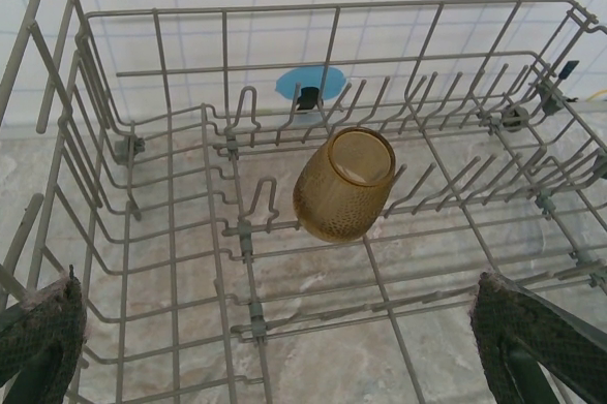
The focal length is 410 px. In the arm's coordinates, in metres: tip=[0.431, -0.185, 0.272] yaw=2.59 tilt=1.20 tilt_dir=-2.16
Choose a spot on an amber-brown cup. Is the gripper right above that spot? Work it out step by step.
Amber-brown cup: pixel (344, 184)
Going straight down, the gripper lands: below the image
Error right in the image ≈ 0.057 m
Error up in the image ≈ 0.131 m
Image right, in the arm's axes = (cos(yaw), sin(yaw)) = (cos(2.59), sin(2.59)) = (-0.852, 0.524)
Image up, in the arm's axes = (-sin(yaw), cos(yaw)) = (-0.524, -0.852)
Move = error right × image right + error up × image up = 0.057 × (-0.852, 0.524) + 0.131 × (-0.524, -0.852) = (-0.117, -0.082) m
Target = tip + move = (0.431, -0.185) + (-0.117, -0.082) = (0.314, -0.267) m
Distance to move = √((-0.117)² + (-0.082)²) = 0.143 m
Lined up (within 0.02 m)? 0.143 ≥ 0.02, so no
